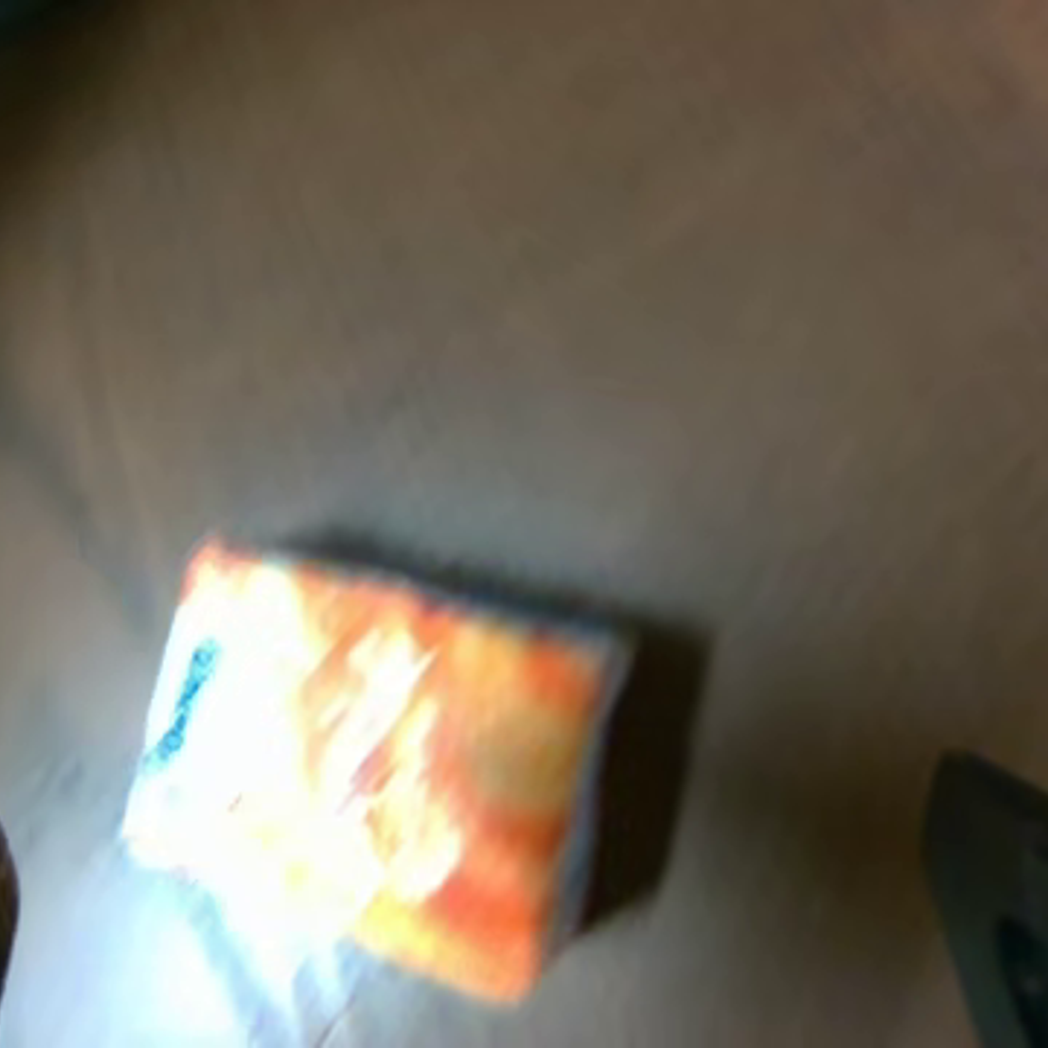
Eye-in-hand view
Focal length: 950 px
**is the skewed box at (388, 764) thinner than 10cm across
Reply YES or NO.**
YES

